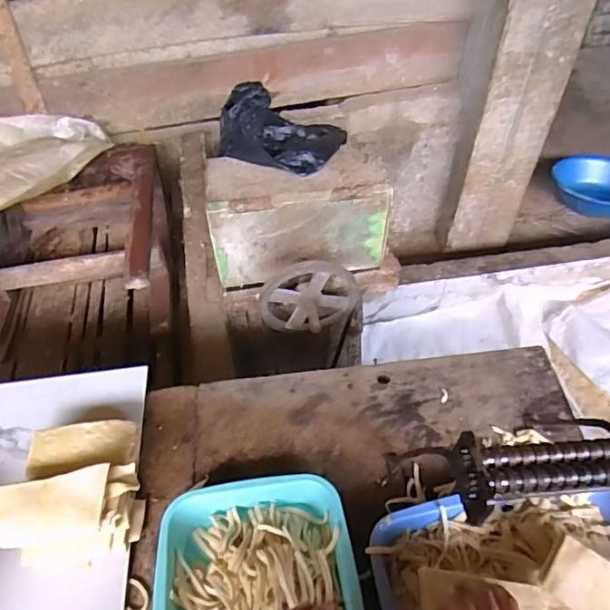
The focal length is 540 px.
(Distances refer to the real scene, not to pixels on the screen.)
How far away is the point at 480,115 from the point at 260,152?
37.12 inches

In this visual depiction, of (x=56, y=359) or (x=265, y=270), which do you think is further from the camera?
(x=56, y=359)

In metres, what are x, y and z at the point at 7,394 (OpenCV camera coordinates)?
(-0.441, 0.133, 0.798)

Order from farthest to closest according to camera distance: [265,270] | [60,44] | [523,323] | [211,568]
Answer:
[523,323] > [60,44] > [265,270] > [211,568]

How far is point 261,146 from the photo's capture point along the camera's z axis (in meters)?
1.004

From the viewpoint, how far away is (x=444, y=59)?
1.727 metres

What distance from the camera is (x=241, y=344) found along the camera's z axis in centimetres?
120.3

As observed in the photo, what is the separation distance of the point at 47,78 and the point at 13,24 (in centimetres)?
14.8

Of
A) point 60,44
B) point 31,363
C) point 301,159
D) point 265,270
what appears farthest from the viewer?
point 60,44

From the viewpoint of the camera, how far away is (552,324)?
1.832m

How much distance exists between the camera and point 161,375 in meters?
1.289

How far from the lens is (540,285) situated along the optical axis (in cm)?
187.1

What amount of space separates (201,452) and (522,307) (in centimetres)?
144.3

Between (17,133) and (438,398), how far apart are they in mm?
1520

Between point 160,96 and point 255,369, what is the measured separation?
0.925m

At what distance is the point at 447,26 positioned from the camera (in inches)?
65.37

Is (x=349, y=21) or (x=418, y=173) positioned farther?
(x=418, y=173)

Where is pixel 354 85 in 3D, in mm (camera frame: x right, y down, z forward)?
(160, -705, 1742)

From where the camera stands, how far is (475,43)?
5.487 ft

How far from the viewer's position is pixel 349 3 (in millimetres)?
1575

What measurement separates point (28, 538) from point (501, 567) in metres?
0.535

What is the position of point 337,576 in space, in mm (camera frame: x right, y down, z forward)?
(37, 308, 607)

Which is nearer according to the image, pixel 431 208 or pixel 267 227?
pixel 267 227
